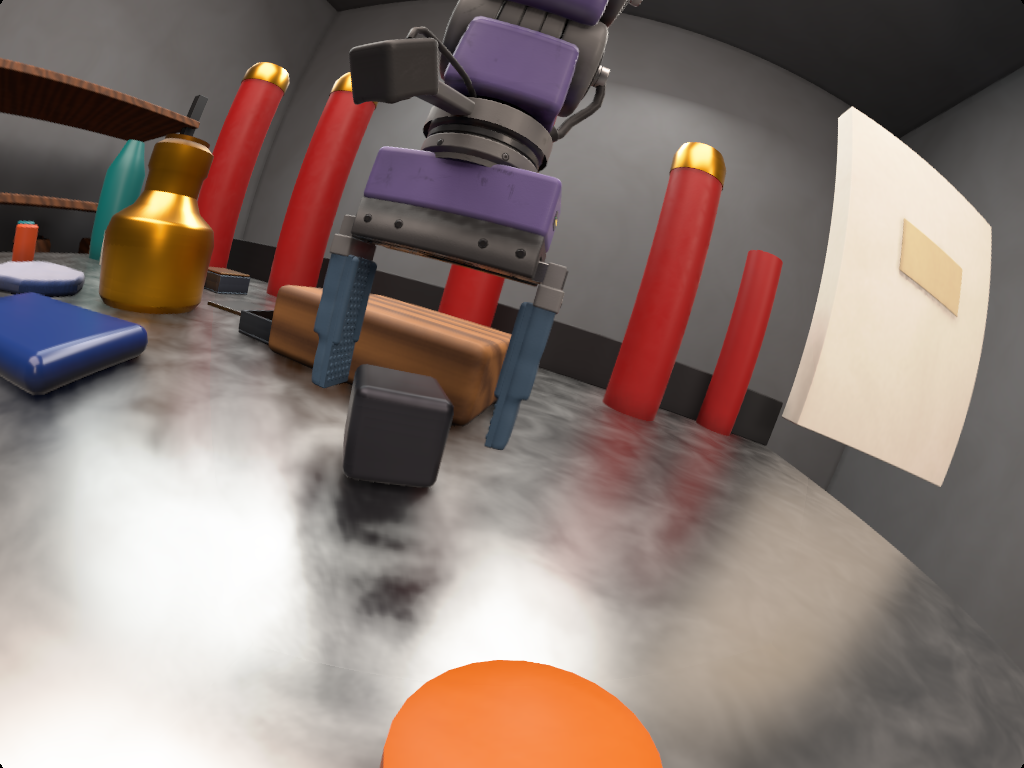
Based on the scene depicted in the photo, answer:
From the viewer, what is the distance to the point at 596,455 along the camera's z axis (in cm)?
33.1

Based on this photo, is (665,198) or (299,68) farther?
(299,68)

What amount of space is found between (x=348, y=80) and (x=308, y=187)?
0.254 metres

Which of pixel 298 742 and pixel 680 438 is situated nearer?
pixel 298 742

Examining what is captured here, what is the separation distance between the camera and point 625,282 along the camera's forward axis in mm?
1859

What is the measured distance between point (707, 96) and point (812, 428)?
2086 millimetres

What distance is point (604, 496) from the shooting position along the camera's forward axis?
0.817 feet

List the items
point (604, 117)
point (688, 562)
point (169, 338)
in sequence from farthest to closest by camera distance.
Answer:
point (604, 117) > point (169, 338) > point (688, 562)

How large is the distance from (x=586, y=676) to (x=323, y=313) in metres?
0.205

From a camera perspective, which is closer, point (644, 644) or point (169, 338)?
point (644, 644)

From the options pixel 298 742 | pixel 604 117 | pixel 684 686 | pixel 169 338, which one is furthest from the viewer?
pixel 604 117

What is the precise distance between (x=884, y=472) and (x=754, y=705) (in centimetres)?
225.5

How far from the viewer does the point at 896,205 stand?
1.536 ft

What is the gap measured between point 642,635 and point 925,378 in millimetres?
971

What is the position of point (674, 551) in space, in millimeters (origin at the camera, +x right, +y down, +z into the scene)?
(95, 97, 195)

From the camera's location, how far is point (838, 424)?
574 millimetres

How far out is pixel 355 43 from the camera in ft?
6.230

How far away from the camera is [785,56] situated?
130.0 centimetres

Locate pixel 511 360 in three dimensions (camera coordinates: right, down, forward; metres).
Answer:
(0.000, -0.011, 0.183)

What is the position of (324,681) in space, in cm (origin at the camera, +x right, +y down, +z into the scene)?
(-5.0, 7.9, 7.2)

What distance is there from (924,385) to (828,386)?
326mm

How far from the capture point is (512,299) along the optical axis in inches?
78.04

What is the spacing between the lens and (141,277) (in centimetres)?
27.1
